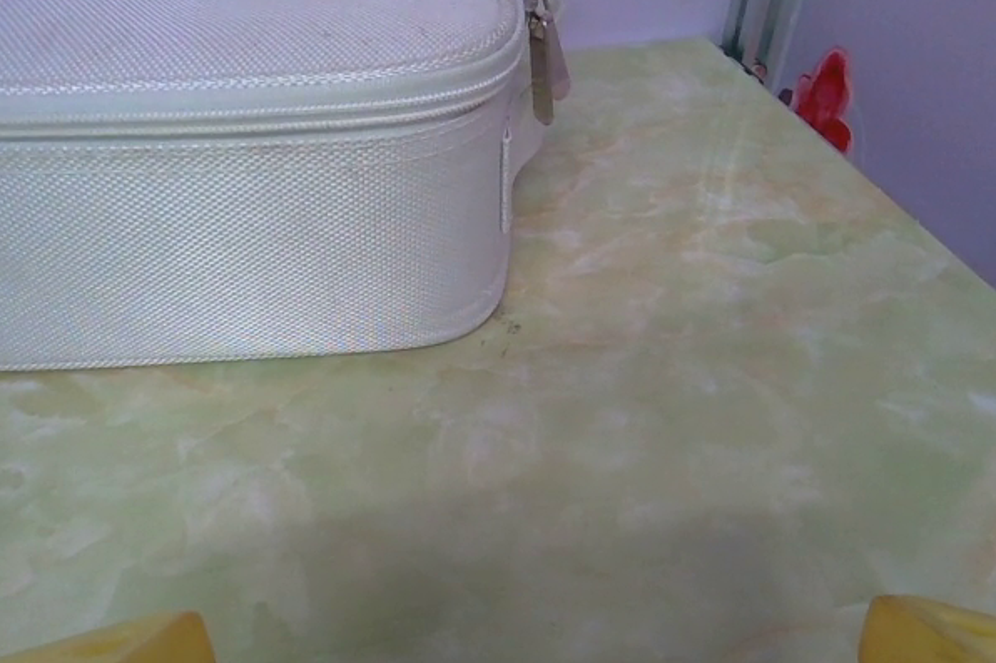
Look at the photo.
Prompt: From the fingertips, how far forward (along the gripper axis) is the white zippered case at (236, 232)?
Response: Roughly 11.0 centimeters

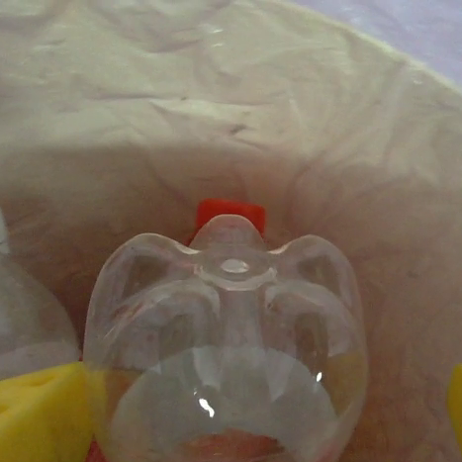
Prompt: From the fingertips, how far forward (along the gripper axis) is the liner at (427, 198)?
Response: Roughly 5.1 centimeters

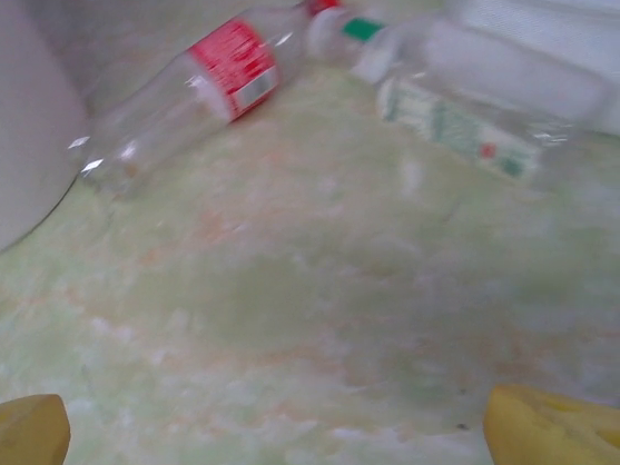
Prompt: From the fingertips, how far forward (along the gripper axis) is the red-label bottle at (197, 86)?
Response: Roughly 27.7 centimeters

